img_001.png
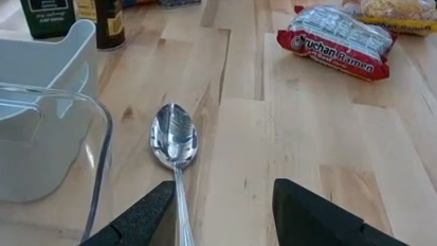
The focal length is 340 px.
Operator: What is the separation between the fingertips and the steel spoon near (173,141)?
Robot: Approximately 16.5 cm
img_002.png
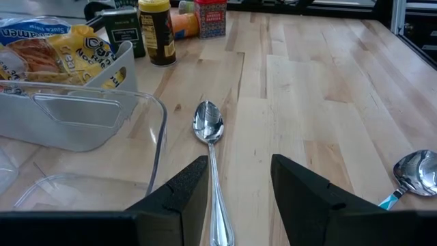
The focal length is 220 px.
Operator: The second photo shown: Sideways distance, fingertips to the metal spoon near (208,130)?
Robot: Left by 2.4 cm
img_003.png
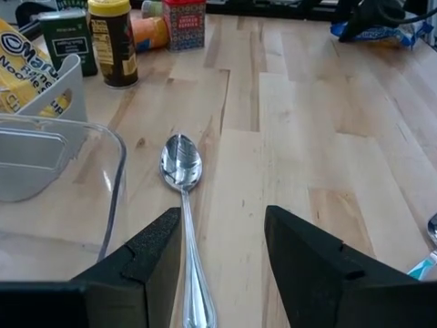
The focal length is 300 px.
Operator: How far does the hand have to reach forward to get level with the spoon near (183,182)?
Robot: Approximately 14.6 cm
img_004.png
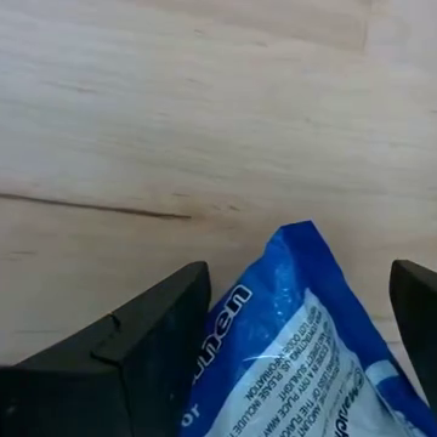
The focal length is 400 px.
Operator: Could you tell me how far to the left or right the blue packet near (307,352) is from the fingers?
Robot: Left by 0.2 cm
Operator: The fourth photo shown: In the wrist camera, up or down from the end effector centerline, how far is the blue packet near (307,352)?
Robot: Down by 0.5 cm
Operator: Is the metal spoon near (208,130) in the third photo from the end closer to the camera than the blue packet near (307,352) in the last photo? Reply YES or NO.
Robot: NO
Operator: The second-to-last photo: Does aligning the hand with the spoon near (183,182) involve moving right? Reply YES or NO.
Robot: NO
